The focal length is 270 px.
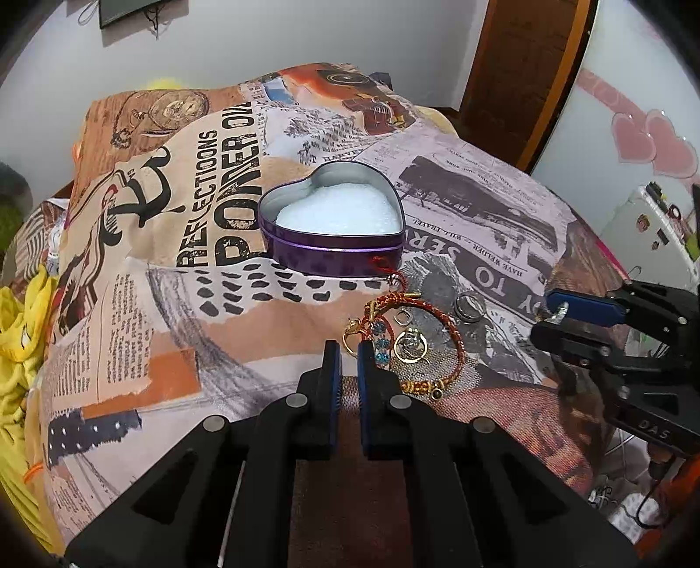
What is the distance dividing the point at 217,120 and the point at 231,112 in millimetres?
24

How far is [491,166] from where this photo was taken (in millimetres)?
284

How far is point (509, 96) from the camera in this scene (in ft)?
4.19

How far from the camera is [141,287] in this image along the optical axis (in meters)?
0.12

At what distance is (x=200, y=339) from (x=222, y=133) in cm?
25.9

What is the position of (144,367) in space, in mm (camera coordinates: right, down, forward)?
(-94, 39, 91)

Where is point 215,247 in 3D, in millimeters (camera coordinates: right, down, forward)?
(-96, -24, 173)

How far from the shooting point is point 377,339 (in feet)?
0.48

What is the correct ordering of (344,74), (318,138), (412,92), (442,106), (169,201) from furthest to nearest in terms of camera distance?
(442,106) > (412,92) > (344,74) > (318,138) > (169,201)

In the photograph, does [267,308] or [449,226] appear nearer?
[267,308]

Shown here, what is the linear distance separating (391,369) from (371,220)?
0.10 m

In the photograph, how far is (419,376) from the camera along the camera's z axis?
0.431 feet

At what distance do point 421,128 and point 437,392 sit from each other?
363 mm

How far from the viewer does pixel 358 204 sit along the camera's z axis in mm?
189

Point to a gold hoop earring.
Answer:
[353, 338]

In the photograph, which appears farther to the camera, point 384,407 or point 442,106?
point 442,106

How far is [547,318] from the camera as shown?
0.504 ft

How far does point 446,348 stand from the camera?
5.68 inches
